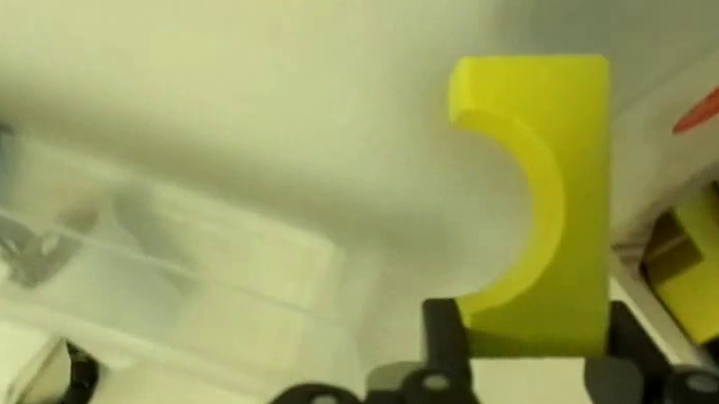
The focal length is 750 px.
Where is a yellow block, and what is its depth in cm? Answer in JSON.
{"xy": [579, 209], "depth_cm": 15.2}
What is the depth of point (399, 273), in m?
0.30
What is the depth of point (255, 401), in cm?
33.7
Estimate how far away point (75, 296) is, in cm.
25.3
